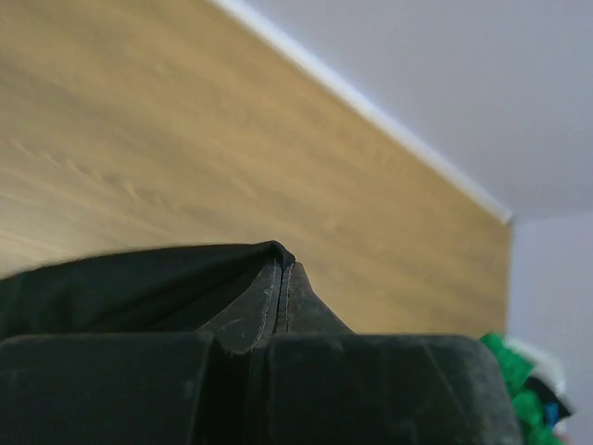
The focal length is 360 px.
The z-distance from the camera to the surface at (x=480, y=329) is 778 mm.
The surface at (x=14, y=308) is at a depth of 343 mm.
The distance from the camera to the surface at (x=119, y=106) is 429 mm.
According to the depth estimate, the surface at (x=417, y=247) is 701 mm from the camera.
